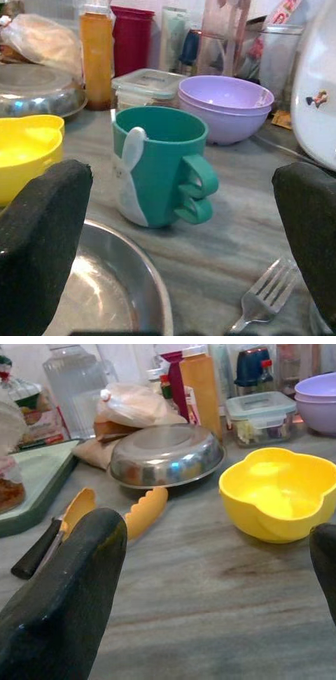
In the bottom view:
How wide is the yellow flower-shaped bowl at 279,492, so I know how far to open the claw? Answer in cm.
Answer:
about 10.3 cm
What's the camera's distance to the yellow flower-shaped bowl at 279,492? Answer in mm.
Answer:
about 304 mm
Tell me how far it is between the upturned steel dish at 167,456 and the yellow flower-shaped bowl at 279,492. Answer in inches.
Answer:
about 5.9 in
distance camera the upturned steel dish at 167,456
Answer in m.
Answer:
about 0.364 m
